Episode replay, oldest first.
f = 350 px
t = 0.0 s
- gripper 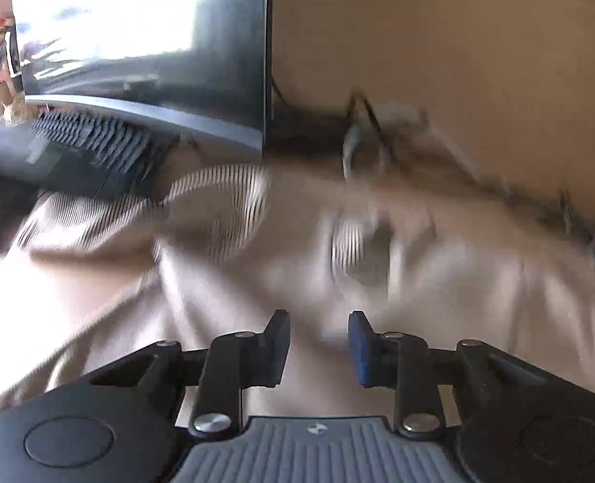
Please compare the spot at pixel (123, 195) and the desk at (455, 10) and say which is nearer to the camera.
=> the desk at (455, 10)
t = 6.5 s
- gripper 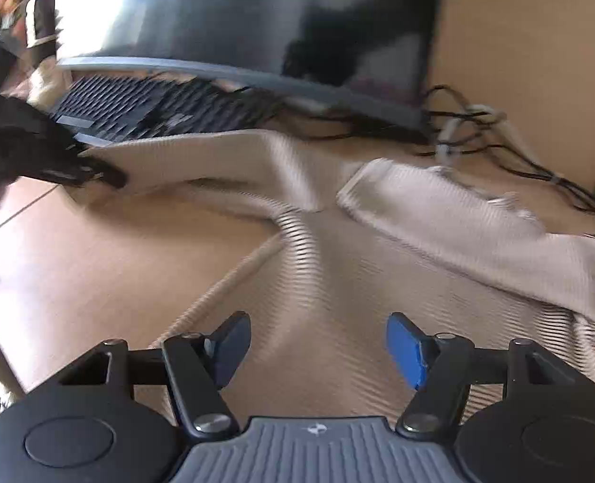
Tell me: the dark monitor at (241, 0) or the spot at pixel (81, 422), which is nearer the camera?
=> the spot at pixel (81, 422)
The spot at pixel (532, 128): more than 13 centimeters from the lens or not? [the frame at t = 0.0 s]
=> yes
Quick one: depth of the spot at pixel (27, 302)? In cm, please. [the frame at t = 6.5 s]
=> approximately 23.4 centimeters
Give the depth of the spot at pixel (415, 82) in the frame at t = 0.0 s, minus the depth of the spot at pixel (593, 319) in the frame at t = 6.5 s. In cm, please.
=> 13.2 centimeters
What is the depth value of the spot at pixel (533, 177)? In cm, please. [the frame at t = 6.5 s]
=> approximately 38.6 centimeters
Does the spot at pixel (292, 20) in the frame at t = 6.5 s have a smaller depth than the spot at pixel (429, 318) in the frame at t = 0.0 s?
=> no
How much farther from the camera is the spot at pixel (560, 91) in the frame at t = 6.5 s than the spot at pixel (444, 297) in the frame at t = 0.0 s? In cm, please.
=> 7.0 centimeters
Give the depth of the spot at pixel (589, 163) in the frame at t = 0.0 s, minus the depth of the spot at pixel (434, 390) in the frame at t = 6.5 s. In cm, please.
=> 20.1 centimeters
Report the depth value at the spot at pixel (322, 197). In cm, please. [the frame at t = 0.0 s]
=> approximately 35.6 centimeters
